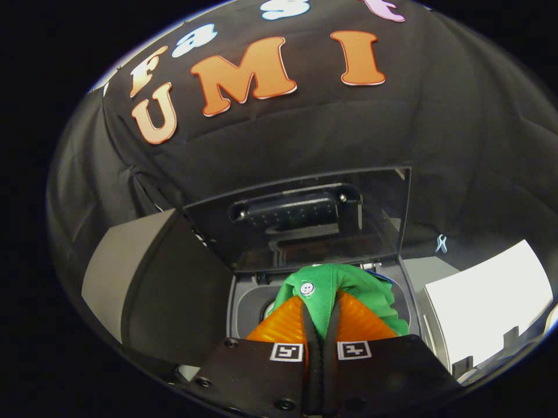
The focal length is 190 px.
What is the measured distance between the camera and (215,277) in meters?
0.388

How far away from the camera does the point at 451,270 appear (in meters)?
0.800

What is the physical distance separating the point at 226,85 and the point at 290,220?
0.687m

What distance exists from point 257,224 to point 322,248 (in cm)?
12.8

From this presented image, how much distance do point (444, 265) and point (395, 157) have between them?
93.0cm

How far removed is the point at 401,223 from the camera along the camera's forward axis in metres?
0.284

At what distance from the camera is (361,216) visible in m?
0.283

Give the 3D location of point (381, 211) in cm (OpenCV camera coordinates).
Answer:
(16.1, 0.3, 27.3)

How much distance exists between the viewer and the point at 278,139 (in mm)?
728

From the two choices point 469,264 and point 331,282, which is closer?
point 331,282

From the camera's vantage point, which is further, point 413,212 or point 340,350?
point 413,212

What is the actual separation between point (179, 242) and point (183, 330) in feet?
0.629

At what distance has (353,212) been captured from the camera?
0.280m

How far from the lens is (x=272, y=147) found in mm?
756

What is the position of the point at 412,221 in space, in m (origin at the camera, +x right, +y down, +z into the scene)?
(0.749, 0.076, 0.882)

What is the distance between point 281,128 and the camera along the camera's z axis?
691 mm

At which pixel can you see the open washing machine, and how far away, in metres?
(246, 302), 0.375 metres

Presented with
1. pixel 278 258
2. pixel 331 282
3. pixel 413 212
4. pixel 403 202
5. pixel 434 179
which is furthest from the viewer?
pixel 413 212
